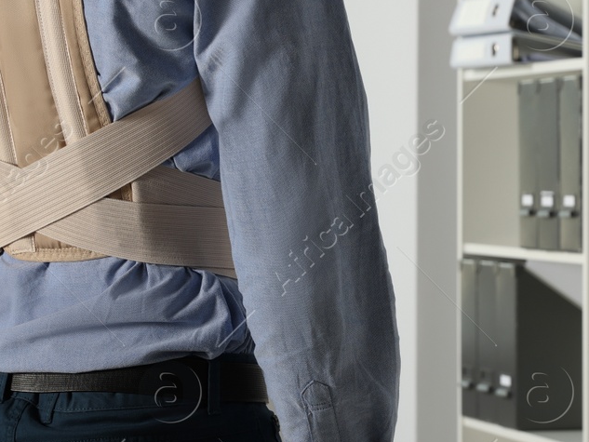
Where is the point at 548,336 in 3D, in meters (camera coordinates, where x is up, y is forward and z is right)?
(-0.23, 2.67, 0.51)

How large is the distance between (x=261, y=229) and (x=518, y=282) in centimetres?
178

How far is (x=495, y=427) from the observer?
8.88 feet

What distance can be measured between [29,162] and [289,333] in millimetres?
226

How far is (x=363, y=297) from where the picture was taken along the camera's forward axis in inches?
37.8

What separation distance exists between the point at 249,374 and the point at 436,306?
220 centimetres

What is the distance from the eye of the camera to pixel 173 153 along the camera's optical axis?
954 millimetres

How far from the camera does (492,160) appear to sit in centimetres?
285

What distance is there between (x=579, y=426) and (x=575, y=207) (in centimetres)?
48

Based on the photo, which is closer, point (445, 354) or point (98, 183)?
point (98, 183)

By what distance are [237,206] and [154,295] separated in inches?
3.3

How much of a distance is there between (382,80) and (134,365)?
2386mm

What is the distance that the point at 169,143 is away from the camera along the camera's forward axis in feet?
3.12

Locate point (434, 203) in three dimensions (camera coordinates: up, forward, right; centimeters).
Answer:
(4, 313, 33)

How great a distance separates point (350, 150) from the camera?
3.15 ft

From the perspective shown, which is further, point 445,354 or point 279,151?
point 445,354

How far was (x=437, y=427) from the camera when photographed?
313 centimetres

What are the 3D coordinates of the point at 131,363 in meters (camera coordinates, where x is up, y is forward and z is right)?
(-0.10, 0.92, -0.11)

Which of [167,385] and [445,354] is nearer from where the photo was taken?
[167,385]

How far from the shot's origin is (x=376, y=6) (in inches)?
128

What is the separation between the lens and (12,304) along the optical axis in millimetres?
967
